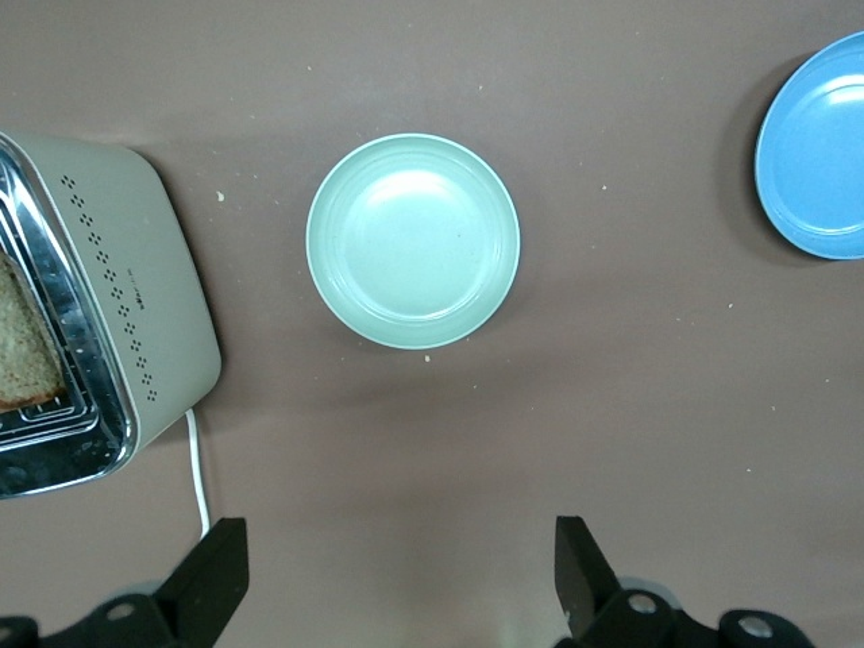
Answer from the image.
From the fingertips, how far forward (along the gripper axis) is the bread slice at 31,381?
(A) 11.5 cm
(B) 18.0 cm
B
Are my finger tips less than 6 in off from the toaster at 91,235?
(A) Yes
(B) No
B
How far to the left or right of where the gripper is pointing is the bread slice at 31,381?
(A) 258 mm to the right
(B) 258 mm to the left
B
